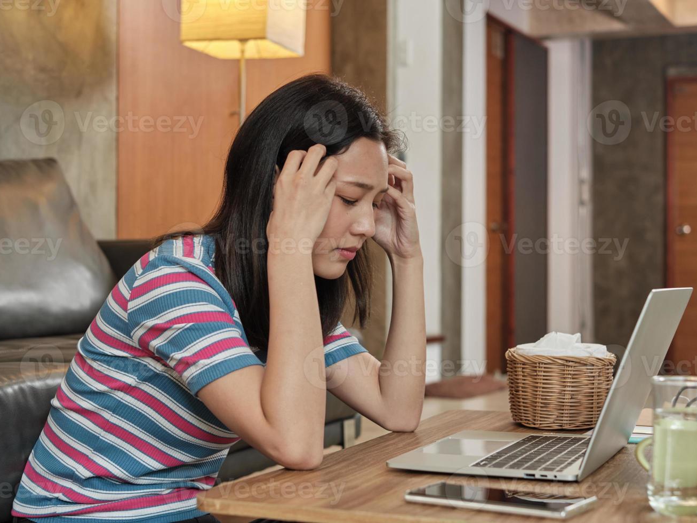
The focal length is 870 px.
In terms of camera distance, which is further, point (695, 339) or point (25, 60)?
point (695, 339)

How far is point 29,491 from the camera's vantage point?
1.13 metres

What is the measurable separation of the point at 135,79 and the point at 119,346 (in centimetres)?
252

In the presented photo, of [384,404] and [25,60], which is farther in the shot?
[25,60]

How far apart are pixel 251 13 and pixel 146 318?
8.29 ft

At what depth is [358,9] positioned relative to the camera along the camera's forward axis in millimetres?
4574

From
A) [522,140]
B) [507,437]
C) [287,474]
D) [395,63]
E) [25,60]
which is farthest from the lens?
[522,140]

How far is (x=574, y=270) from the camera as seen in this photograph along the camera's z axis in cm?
714

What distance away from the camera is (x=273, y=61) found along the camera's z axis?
169 inches

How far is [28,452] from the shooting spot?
1.55 meters

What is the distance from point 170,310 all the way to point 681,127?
6868mm

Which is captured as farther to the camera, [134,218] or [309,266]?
[134,218]

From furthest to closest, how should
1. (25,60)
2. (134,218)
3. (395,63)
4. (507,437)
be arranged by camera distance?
1. (395,63)
2. (134,218)
3. (25,60)
4. (507,437)

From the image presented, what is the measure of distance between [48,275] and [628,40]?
6.10m

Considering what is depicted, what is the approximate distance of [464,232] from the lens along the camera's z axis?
5.54 meters

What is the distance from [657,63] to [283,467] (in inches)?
272

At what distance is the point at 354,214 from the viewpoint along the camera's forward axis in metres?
1.18

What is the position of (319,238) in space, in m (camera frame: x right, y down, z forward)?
(-0.04, -0.03, 1.18)

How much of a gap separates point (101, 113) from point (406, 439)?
2.45 metres

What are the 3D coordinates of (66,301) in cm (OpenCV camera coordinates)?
(-78, 11, 241)

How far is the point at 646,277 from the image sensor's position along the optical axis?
720 cm

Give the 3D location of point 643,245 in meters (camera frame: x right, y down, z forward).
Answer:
(2.46, -0.14, 7.21)

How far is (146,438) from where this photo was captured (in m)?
1.10
